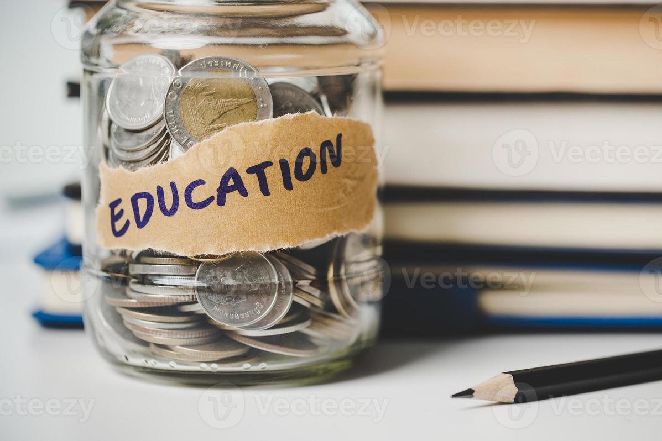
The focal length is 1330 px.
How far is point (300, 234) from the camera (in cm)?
31.2
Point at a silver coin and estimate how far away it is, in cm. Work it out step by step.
Position in the image: (214, 105)
Endpoints: (164, 117), (270, 93)
Size in pixels = √((270 − 164)² + (117 − 93)²) = 109 px
Real size ≈ 2.5 cm
Depth = focal length × real size / size in pixels = 1330 × 2.5 / 109 = 30.5 cm
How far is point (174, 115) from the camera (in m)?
0.308
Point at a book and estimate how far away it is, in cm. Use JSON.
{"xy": [584, 297], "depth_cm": 36.7}
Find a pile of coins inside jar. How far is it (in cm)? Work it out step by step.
Position in the image: (231, 281)
Endpoints: (165, 57), (267, 354)
Size in pixels = √((267 − 165)² + (354 − 57)²) = 314 px
Real size ≈ 7.4 cm
Depth = focal length × real size / size in pixels = 1330 × 7.4 / 314 = 31.3 cm
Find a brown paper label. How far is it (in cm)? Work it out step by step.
Position in the image: (247, 190)
Endpoints: (96, 219), (374, 163)
Size in pixels = √((374 − 96)² + (219 − 163)²) = 284 px
Real size ≈ 6.6 cm
Depth = focal length × real size / size in pixels = 1330 × 6.6 / 284 = 30.9 cm
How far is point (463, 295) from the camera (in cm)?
36.7
